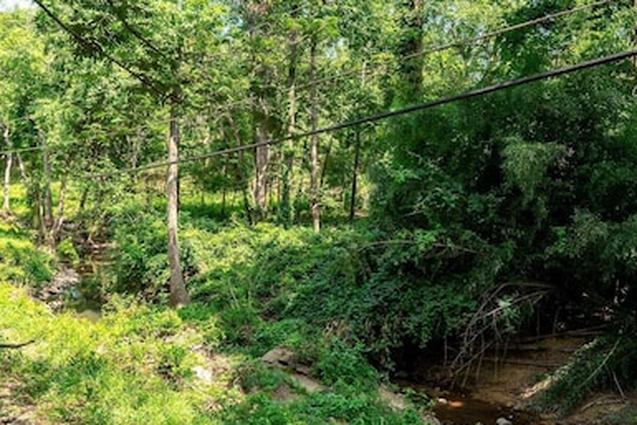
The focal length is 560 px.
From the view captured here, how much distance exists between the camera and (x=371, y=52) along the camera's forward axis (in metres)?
16.5

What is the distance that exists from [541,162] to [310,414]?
16.6 ft

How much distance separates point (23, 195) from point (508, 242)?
3116cm

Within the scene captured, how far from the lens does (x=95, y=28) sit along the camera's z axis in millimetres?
3593

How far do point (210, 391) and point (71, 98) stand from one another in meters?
12.6

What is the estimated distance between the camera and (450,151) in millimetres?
10276

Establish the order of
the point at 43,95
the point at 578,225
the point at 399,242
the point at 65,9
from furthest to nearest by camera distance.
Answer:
1. the point at 43,95
2. the point at 65,9
3. the point at 399,242
4. the point at 578,225

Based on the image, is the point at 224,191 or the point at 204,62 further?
the point at 224,191

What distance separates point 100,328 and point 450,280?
648 centimetres

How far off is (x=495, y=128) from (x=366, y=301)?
3.93 metres

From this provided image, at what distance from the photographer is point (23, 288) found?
46.3 ft

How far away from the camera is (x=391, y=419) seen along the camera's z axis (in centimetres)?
764

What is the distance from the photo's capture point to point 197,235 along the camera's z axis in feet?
55.4

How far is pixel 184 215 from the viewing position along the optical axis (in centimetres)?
1992

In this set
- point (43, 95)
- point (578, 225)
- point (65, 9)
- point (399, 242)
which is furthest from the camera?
point (43, 95)

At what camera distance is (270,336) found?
1056cm

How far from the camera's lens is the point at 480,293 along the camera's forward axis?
9.47 metres

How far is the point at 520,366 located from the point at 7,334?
8630mm

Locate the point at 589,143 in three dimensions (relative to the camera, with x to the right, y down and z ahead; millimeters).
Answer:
(4455, -1137, 9073)

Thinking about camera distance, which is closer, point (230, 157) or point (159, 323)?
point (159, 323)

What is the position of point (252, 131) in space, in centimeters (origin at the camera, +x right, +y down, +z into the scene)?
(-243, -300, 2094)

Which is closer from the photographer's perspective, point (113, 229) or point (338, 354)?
point (338, 354)

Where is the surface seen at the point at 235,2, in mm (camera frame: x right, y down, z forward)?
(-2404, -6143, 16588)
